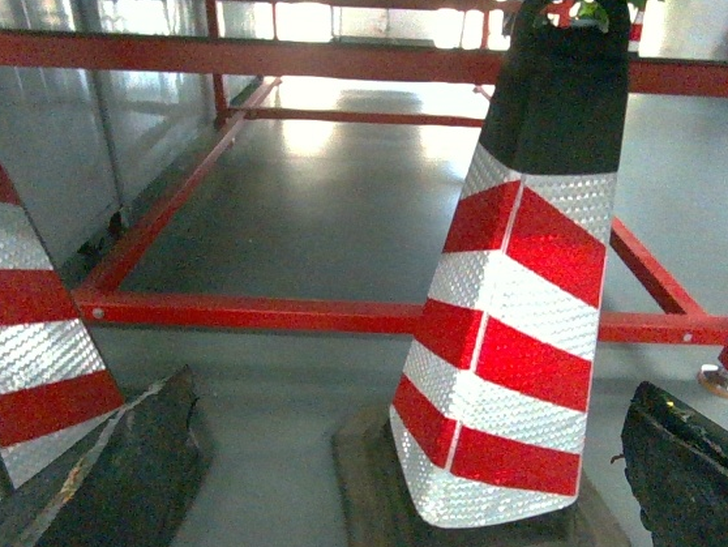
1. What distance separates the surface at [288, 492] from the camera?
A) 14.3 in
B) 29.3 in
B
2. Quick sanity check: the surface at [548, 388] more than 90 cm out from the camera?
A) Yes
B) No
B
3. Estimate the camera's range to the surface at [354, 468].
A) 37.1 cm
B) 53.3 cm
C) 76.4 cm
C
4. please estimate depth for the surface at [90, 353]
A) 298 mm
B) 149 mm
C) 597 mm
C
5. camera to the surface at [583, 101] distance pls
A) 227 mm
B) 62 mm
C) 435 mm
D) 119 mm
C
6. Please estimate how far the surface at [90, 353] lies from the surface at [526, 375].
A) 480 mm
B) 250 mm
A
